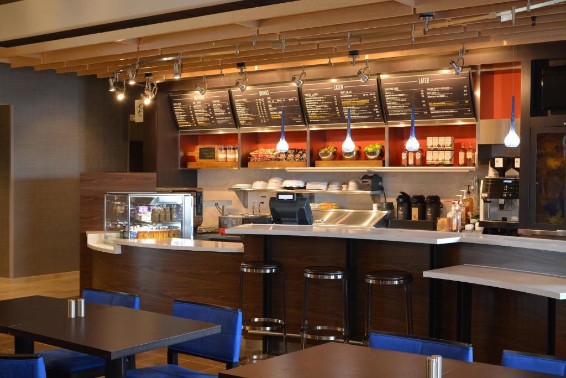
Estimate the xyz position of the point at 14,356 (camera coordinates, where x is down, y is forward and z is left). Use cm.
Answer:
(60, 241, 96)

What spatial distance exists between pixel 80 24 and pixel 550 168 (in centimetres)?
443

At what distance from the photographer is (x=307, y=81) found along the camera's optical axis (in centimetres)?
770

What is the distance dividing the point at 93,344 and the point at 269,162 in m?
5.79

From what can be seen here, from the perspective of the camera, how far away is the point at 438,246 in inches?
178

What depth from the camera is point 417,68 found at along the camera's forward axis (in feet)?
22.6

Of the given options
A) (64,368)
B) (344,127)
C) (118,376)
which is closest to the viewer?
(118,376)

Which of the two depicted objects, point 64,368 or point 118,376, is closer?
point 118,376

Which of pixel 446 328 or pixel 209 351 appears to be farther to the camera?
pixel 446 328

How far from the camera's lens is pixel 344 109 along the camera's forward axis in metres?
7.52

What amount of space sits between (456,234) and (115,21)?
339cm

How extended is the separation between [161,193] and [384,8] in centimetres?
272

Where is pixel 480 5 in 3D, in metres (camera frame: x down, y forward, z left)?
(-1.29, 4.76, -1.39)

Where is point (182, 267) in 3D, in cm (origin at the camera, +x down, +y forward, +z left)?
(66, 566, 85)

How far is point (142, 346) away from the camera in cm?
259

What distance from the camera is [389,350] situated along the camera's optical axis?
8.79ft

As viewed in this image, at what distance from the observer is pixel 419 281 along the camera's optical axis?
4586 mm

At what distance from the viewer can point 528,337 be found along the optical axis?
4066 mm

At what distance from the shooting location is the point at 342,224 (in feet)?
24.7

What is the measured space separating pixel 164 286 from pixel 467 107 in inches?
135

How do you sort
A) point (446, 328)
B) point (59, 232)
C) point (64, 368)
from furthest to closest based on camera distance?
point (59, 232)
point (446, 328)
point (64, 368)

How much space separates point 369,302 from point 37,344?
2.84 meters

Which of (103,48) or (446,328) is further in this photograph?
(103,48)
